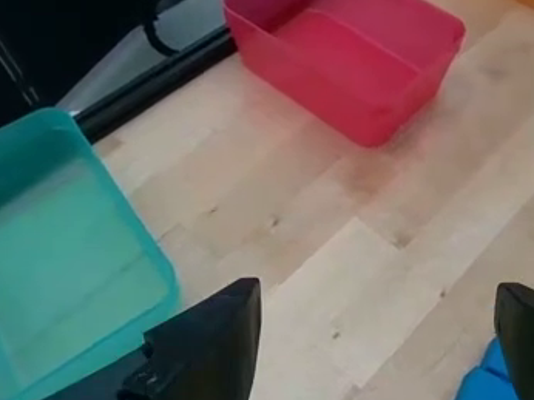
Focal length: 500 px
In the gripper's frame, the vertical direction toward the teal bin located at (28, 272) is down.
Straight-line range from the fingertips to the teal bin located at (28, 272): 34 cm.
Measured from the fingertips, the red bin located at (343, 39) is 44 cm away.
